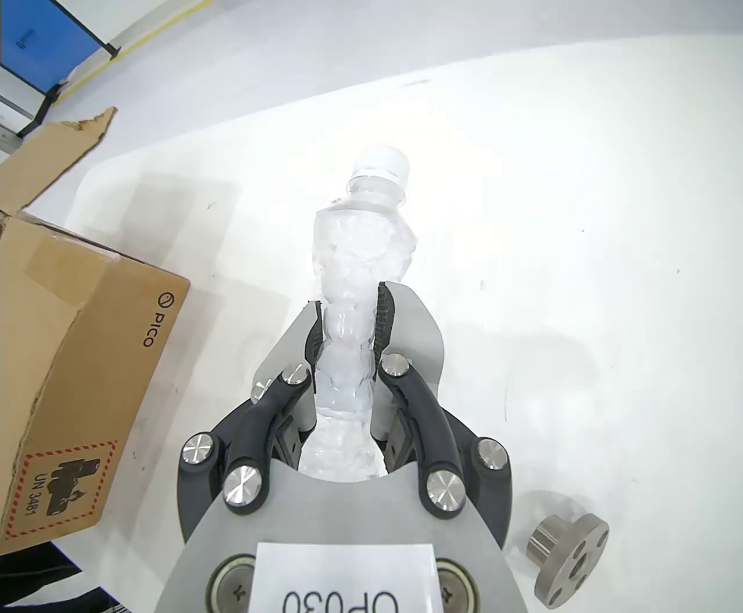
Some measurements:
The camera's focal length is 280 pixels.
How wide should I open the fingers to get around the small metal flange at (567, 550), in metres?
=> 0.04m
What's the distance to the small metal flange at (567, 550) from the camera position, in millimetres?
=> 128mm
